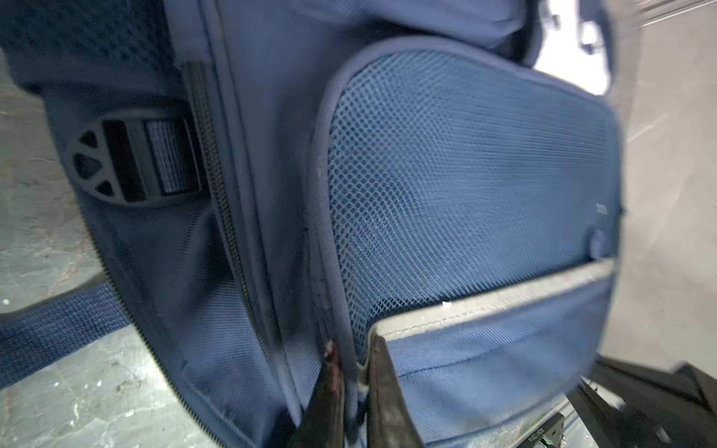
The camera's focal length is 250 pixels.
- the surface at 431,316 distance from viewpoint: 103 millimeters
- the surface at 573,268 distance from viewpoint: 156 millimeters
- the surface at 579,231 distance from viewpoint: 157 millimeters
